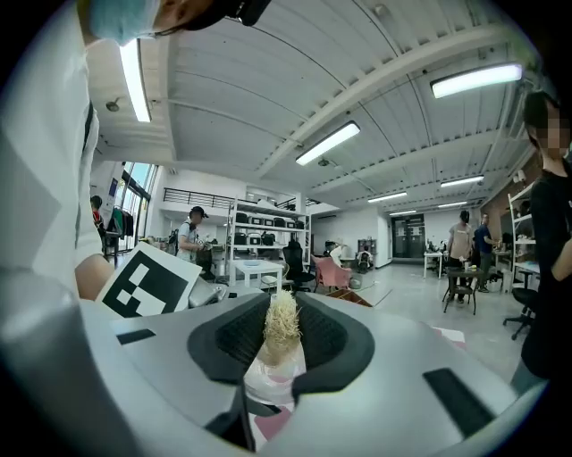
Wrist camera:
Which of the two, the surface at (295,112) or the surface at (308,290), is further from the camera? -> the surface at (308,290)
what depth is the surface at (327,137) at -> 1.64 m
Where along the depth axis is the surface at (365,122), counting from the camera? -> 1.59 m
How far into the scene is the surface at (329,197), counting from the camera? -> 4.82 m
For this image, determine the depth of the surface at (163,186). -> 5.84 m
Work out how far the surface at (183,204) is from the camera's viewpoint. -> 6.87 m
